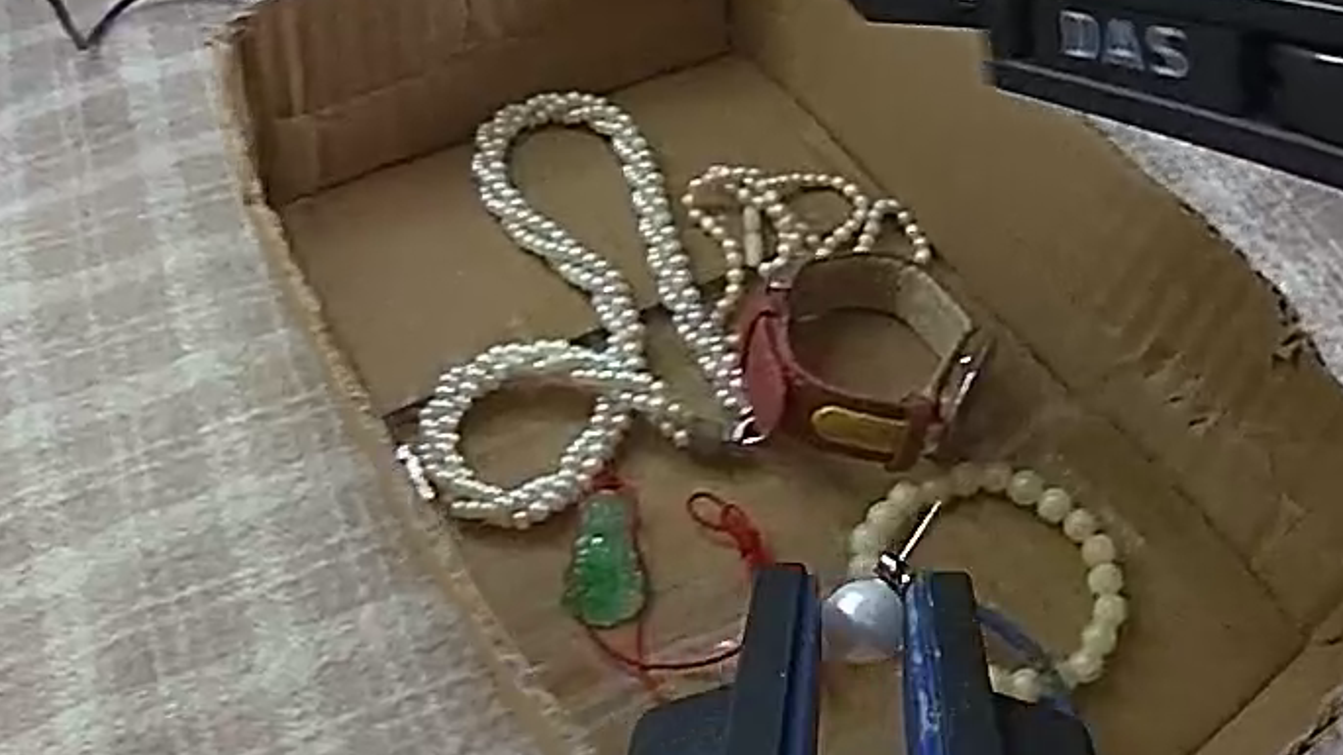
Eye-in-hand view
To place the green jade pendant at the cardboard box seen at (1157,375), the robot would have to move it horizontally to the right in the image.
Left/right direction to push the red-strapped wristwatch to the cardboard box seen at (1157,375): right.
Considering only the image's vertical axis, the way the cardboard box seen at (1157,375) lies from the green jade pendant is up.
In this shot, the vertical image direction of the red-strapped wristwatch with respect to the green jade pendant is up.
